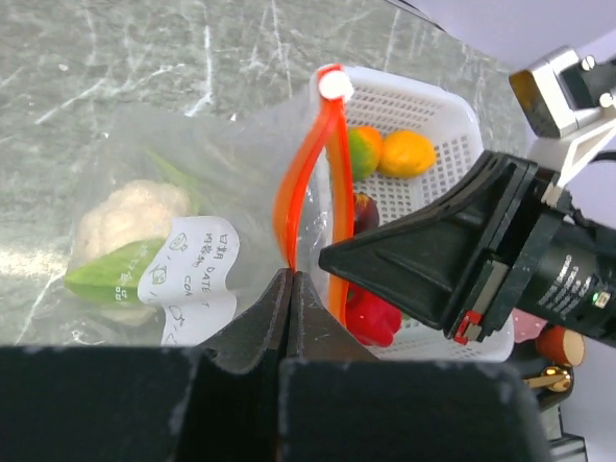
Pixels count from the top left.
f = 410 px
Along the optical axis, the spot at (323,168) lies beyond the spot at (526,106) by 188 millimeters.
Along the optical axis, the basket @ (397,110) lies beyond the spot at (366,314) by 89 millimeters.
The depth at the spot at (208,132) is 468 millimeters.
Going straight from the basket @ (397,110) to the spot at (370,189) covers 110 millimeters.
Out of the spot at (370,189) and the spot at (34,83), closest to the camera is the spot at (34,83).
Looking through the camera, the spot at (0,194) is about 361 millimeters away.
The spot at (366,314) and the spot at (526,106) sit about 275 millimeters from each other.
